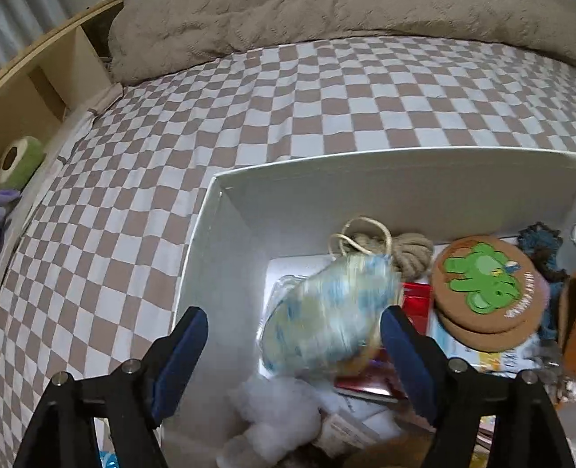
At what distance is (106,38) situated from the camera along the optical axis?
556 mm

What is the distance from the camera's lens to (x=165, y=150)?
0.380 metres

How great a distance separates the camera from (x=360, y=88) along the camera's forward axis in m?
0.361

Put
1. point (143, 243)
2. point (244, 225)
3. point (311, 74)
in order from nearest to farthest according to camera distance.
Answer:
point (244, 225) → point (143, 243) → point (311, 74)

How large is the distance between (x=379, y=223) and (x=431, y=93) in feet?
0.931

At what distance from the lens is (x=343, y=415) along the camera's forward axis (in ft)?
0.499

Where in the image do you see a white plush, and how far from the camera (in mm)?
(272, 423), 129 mm

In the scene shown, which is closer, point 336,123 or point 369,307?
point 369,307

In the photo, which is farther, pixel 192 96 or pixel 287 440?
pixel 192 96

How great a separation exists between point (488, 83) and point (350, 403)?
51.6 centimetres

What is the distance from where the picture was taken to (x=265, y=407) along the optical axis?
132 millimetres

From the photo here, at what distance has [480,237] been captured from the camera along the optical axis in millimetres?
196

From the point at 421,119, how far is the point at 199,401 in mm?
373

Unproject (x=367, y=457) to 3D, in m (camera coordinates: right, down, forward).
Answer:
(0.047, 0.133, 0.117)

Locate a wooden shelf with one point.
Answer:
[50, 80]

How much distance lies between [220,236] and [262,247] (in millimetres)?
66

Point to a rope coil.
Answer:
(410, 253)

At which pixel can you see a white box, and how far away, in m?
(383, 200), 0.174 m

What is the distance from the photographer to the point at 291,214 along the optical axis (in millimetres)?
193

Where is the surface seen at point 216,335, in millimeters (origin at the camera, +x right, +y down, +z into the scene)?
(-42, 60, 149)

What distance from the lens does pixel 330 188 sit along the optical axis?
16.9 centimetres

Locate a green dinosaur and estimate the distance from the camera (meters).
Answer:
(488,285), 0.162 meters
